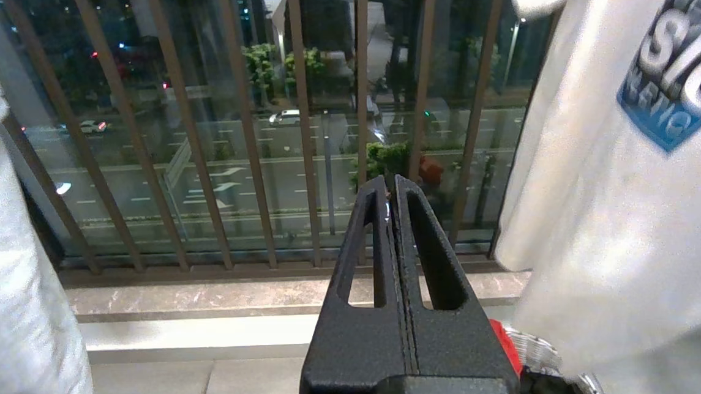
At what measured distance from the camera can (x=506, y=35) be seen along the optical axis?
84.3 centimetres

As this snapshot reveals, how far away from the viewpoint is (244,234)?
1175mm

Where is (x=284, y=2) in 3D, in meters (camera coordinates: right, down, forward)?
(-0.130, -0.384, 0.797)

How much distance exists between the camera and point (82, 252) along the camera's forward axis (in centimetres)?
117.2

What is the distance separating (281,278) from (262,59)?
26.17 inches

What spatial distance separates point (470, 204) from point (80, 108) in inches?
39.73

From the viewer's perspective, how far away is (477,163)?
1037 millimetres

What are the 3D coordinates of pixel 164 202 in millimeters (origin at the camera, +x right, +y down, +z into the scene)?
(-501, 14, 1078)

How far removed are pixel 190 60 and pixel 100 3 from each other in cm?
18.9

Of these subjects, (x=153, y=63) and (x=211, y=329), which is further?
(x=211, y=329)

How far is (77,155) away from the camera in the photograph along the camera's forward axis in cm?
99.8

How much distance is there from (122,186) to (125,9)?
0.459m

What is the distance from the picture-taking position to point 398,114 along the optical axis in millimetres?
947

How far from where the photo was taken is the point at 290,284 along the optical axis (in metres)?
1.226

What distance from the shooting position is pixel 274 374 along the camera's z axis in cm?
128.0

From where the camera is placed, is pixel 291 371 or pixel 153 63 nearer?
pixel 153 63

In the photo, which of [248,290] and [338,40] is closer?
[338,40]

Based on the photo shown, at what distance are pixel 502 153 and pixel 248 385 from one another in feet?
3.398

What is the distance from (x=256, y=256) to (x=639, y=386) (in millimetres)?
1246

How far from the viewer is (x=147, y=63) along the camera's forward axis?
0.866m

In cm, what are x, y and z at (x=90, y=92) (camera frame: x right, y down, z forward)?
(-58.7, -23.7, 90.5)
